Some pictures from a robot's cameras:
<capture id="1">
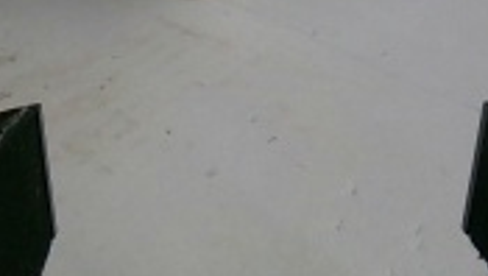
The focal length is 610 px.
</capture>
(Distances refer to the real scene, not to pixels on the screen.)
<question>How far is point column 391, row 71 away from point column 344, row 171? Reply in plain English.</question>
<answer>I'd say 0.076 meters.</answer>
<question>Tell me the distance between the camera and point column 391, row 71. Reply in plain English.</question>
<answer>0.296 meters, roughly.</answer>
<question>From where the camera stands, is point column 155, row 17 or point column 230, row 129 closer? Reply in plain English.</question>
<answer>I'd say point column 230, row 129.</answer>
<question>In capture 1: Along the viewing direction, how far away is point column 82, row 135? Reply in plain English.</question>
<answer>0.256 meters.</answer>
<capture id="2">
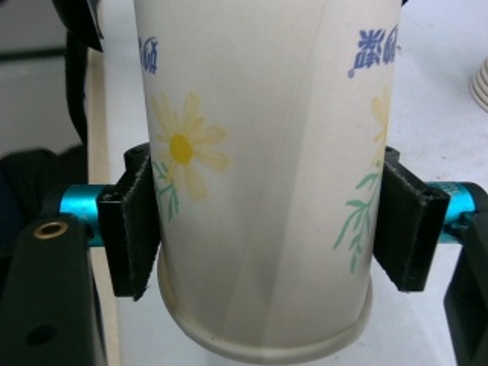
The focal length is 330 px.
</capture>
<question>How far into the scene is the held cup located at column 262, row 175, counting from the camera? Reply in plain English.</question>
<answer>It's roughly 0.069 meters from the lens.</answer>
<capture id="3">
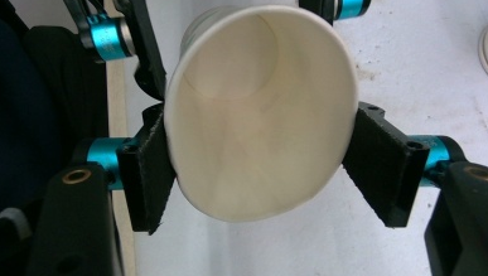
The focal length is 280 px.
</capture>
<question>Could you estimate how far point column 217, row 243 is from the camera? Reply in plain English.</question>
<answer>About 0.173 meters from the camera.</answer>
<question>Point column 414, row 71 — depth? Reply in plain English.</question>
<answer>Roughly 0.215 meters.</answer>
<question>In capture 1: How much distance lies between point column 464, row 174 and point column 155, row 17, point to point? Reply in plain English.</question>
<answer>Roughly 0.179 meters in a straight line.</answer>
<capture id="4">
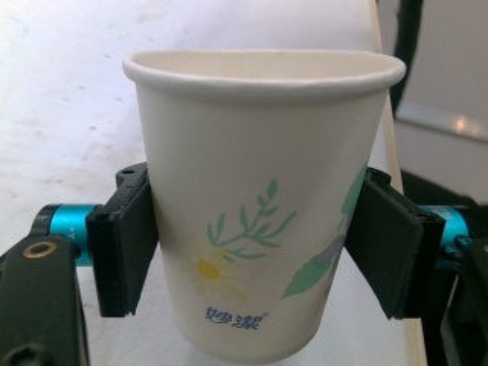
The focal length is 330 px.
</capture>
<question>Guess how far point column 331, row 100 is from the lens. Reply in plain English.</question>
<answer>Around 0.060 meters.</answer>
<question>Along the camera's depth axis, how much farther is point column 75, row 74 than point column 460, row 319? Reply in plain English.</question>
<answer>About 0.179 meters.</answer>
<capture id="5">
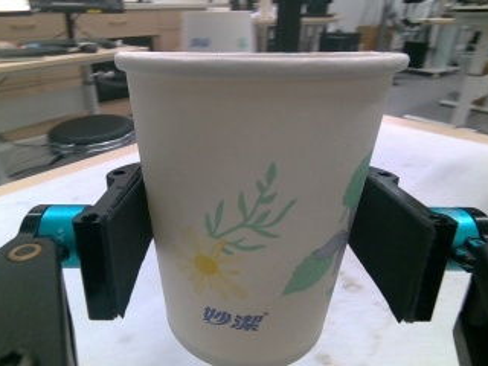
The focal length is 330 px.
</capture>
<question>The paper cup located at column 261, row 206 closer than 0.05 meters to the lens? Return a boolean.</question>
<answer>False</answer>
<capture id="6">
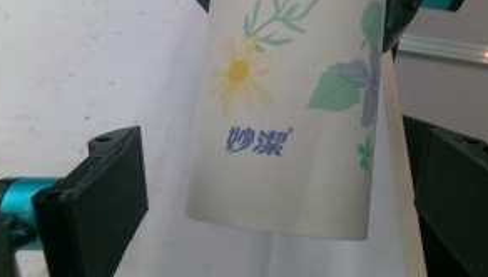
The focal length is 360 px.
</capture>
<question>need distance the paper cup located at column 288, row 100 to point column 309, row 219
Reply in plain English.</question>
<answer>Just about 0.031 meters.</answer>
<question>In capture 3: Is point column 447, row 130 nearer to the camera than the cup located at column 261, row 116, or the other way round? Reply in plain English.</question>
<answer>The cup located at column 261, row 116, I think.</answer>
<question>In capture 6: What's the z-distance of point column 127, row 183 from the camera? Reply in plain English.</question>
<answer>Approximately 0.096 meters.</answer>
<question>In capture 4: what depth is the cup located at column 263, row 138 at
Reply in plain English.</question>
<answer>The depth is 0.061 meters.</answer>
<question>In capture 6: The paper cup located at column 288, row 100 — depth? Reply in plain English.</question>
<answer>About 0.097 meters.</answer>
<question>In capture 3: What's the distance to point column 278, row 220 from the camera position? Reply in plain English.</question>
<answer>Somewhere near 0.179 meters.</answer>
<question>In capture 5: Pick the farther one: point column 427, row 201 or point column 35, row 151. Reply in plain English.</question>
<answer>It's point column 35, row 151.</answer>
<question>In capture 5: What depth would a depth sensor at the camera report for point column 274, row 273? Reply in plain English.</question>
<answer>0.077 meters from the camera.</answer>
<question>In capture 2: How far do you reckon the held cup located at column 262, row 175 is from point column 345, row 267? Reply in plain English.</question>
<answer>roughly 0.032 meters</answer>
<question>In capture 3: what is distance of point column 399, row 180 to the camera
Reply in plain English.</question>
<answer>0.073 meters, roughly.</answer>
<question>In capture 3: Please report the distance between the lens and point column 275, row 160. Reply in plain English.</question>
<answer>Somewhere near 0.118 meters.</answer>
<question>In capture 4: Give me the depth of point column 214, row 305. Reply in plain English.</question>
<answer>About 0.083 meters.</answer>
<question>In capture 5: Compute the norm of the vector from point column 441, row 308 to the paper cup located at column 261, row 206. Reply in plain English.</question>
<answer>I'd say 0.225 meters.</answer>
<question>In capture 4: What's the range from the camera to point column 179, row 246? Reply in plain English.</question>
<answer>I'd estimate 0.081 meters.</answer>
